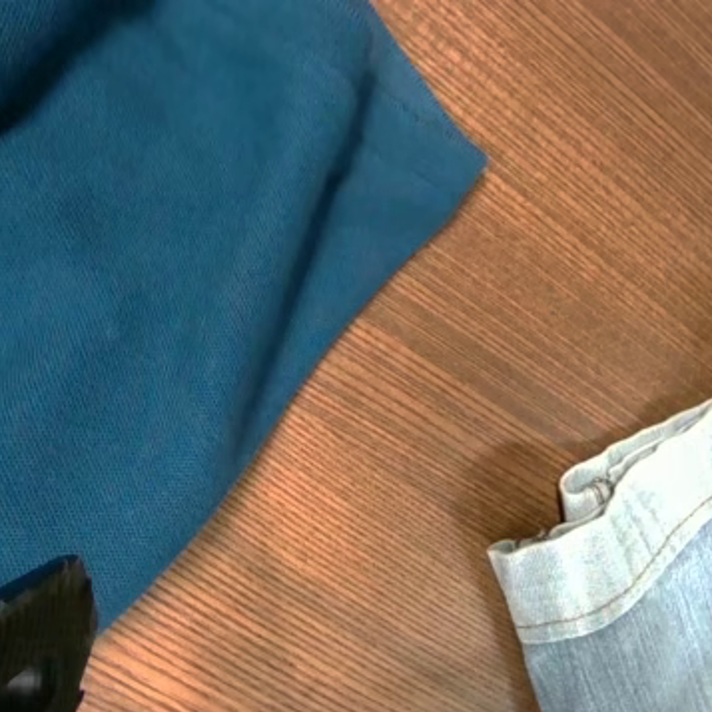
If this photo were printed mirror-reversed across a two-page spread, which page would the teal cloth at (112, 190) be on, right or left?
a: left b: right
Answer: b
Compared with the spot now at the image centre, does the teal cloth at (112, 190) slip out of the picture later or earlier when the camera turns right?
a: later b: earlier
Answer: b
